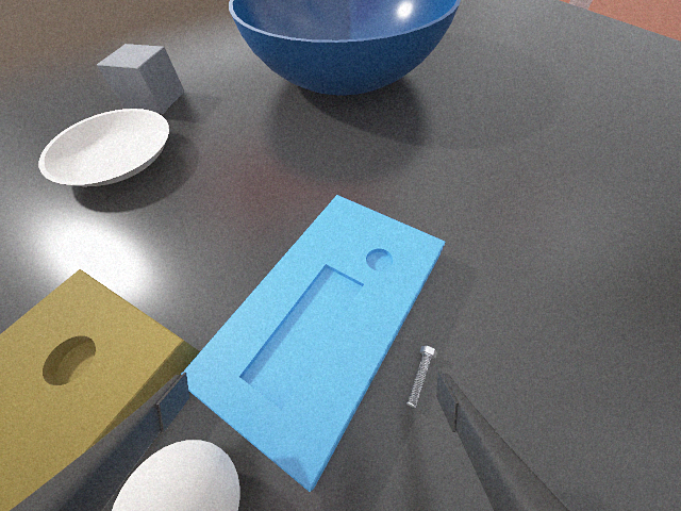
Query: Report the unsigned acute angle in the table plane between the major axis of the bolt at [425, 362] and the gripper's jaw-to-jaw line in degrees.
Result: Around 64 deg
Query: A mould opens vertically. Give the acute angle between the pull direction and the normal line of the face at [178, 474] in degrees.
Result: Around 33 deg
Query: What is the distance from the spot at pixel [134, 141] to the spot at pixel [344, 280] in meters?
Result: Around 0.21 m
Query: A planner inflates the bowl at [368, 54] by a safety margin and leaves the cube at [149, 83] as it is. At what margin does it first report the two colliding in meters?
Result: Around 0.06 m
